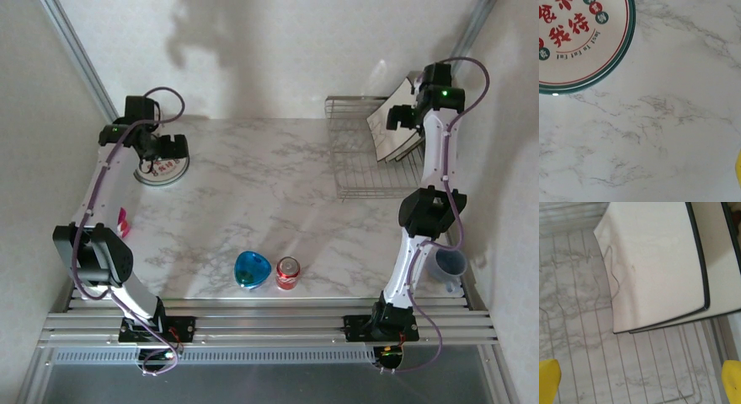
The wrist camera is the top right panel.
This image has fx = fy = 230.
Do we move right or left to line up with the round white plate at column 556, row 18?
left
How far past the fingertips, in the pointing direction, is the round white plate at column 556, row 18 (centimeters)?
21.9cm
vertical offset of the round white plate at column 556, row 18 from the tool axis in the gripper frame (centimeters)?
up 0.5cm
